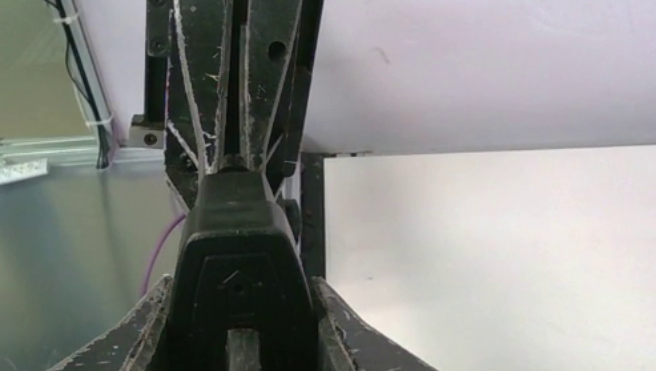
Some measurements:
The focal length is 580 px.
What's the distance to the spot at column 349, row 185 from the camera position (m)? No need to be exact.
0.78m.
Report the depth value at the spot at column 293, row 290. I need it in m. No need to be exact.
0.11m.
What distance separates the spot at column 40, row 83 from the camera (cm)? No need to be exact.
113cm.
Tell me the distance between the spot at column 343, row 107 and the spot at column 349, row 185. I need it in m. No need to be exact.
0.14m.
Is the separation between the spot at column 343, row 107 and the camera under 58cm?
No.
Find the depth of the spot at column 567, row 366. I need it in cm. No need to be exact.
56cm.
